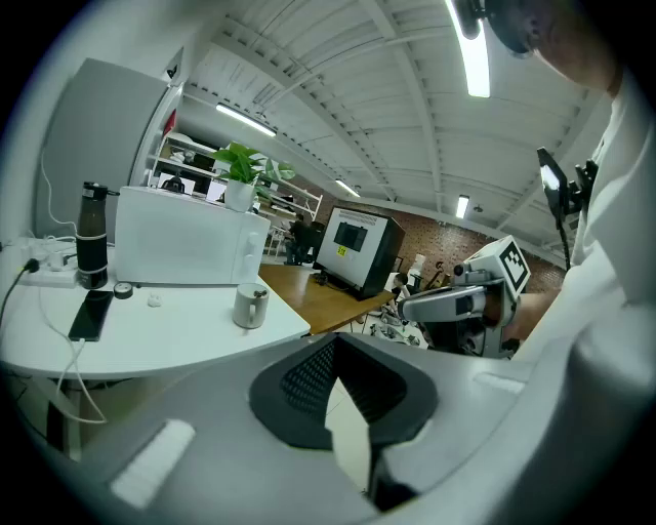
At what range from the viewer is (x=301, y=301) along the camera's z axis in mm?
635

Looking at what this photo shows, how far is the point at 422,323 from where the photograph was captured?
18.7 centimetres

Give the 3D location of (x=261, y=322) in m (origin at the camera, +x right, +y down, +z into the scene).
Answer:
(-0.183, 0.164, 0.370)

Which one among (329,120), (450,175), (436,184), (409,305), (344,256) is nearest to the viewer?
(409,305)

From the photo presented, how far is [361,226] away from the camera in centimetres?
86.4

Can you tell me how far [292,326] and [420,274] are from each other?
4395 millimetres

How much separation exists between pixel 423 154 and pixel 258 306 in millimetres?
3160

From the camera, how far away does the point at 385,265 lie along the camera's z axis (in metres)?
0.943

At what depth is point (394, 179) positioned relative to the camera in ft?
11.562

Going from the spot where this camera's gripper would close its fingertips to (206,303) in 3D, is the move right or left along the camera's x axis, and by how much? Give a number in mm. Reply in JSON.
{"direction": "left", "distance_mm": 358}

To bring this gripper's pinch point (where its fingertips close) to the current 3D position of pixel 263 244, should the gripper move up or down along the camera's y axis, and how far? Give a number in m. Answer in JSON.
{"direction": "up", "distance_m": 0.109}

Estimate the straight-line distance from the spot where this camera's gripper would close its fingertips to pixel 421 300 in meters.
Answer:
0.108

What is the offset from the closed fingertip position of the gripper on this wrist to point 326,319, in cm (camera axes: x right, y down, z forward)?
(-2.7, 17.4, 46.2)

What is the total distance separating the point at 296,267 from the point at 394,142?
2.680 m

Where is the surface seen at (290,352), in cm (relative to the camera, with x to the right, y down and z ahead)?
(-2.3, 5.2, 7.9)

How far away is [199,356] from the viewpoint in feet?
0.700

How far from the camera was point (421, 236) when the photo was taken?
4.068 meters

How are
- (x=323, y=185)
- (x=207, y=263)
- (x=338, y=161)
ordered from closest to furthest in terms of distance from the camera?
(x=207, y=263) → (x=338, y=161) → (x=323, y=185)

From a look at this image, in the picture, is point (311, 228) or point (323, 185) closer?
point (311, 228)

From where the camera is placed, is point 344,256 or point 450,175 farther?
point 450,175

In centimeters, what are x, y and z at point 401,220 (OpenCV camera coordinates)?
(213.6, -120.9, 443.1)

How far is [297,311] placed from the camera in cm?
55.8

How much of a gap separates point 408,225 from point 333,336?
16.157 feet

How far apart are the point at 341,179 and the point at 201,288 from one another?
4.808 metres

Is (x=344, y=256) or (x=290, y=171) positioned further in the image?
(x=344, y=256)

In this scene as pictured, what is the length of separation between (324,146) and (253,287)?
3.840 m

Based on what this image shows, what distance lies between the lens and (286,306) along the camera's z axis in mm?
520
